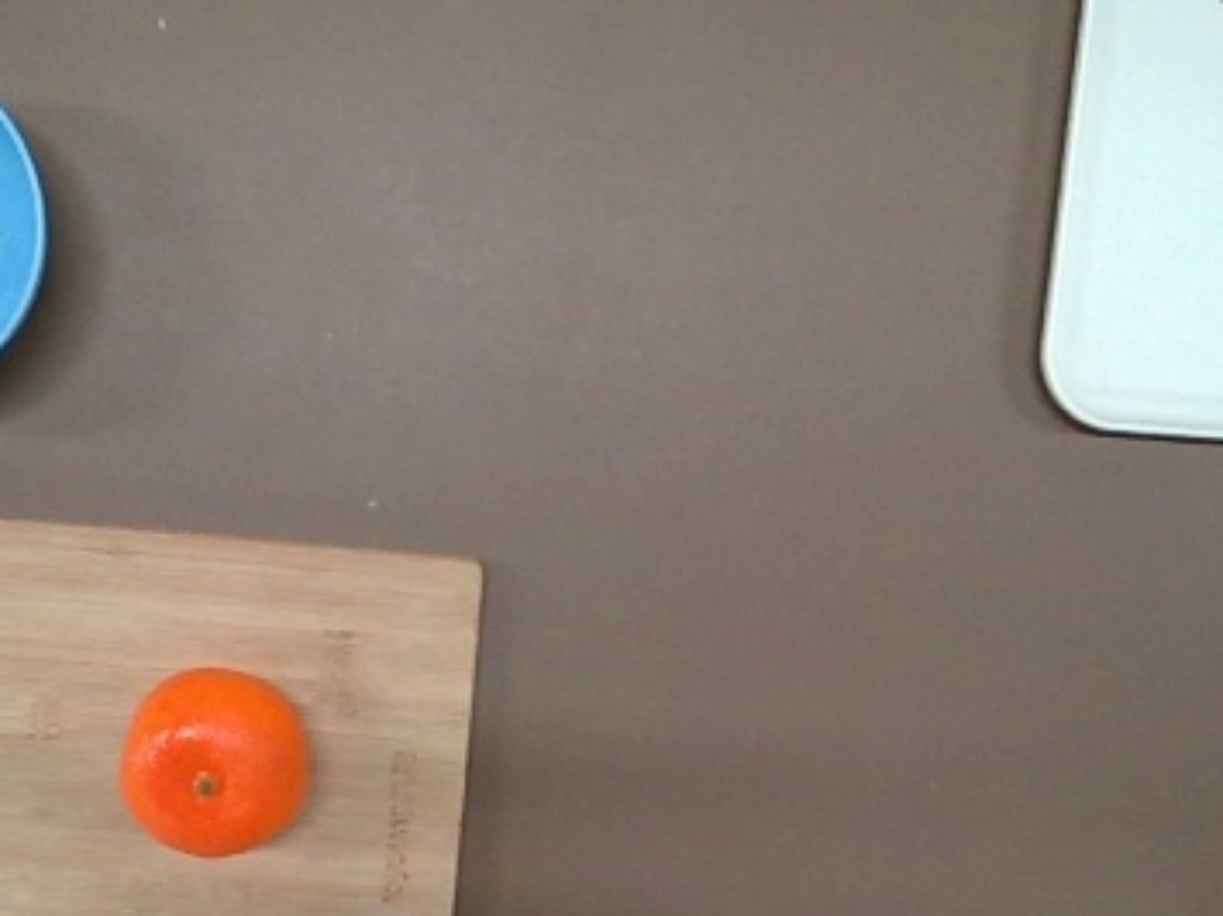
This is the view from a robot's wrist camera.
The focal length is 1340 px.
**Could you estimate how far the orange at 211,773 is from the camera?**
Close to 51.2 centimeters.

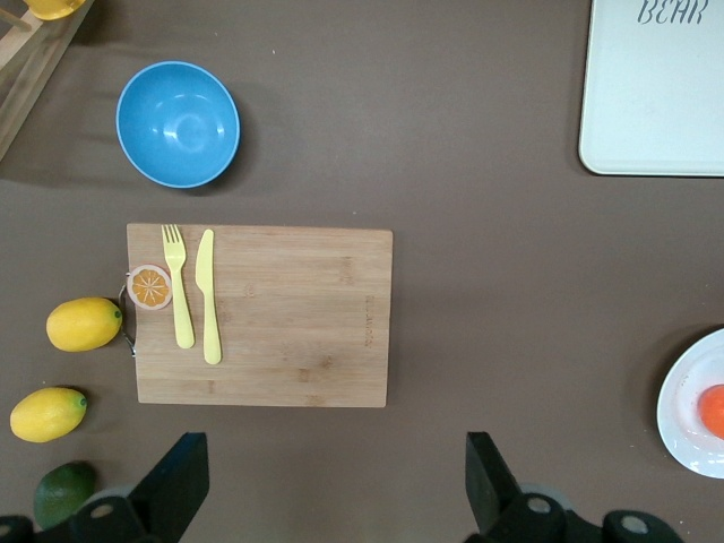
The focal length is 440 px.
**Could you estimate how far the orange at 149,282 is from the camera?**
Close to 54.8 centimeters.

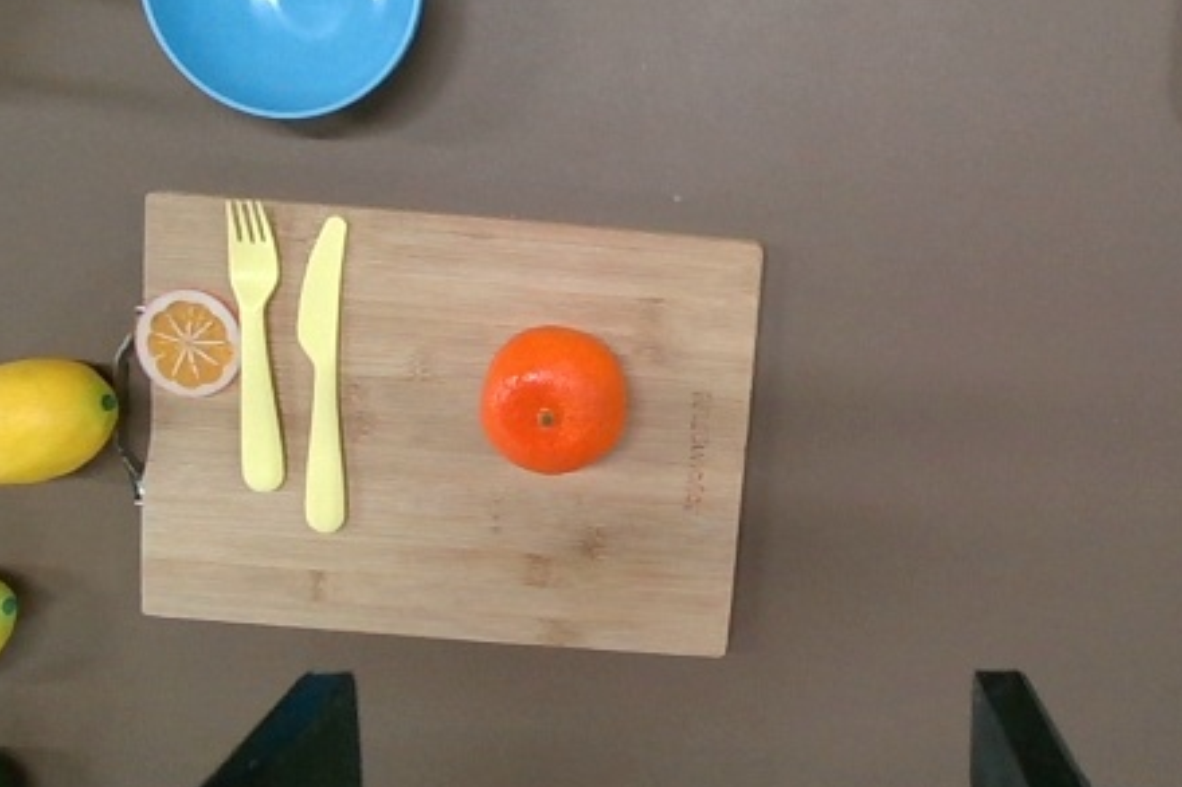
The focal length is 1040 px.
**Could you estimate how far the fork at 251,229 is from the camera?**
Close to 55.0 centimeters.

